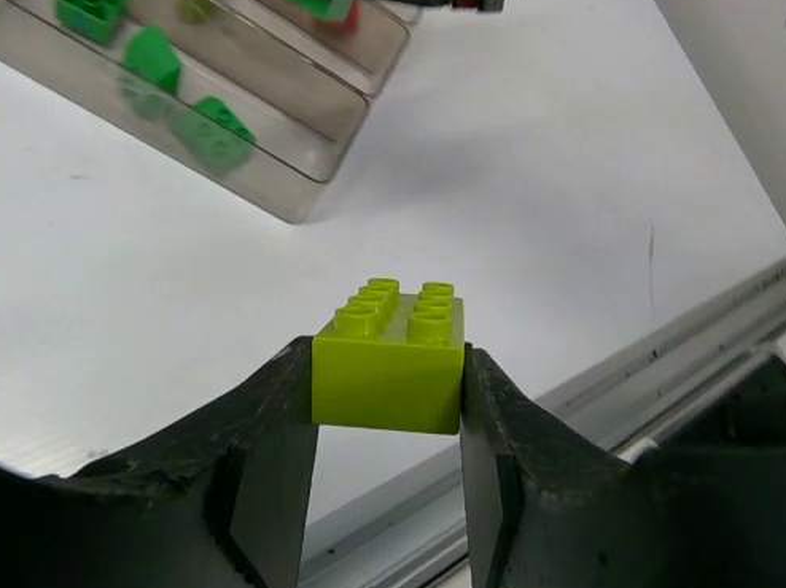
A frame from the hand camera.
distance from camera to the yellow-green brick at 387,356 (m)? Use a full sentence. The yellow-green brick at 387,356 has a depth from the camera of 0.129 metres.
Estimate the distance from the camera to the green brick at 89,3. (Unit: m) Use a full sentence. The green brick at 89,3 has a depth from the camera of 0.379 metres.
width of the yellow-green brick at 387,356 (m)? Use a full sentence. The yellow-green brick at 387,356 is roughly 0.031 metres across.
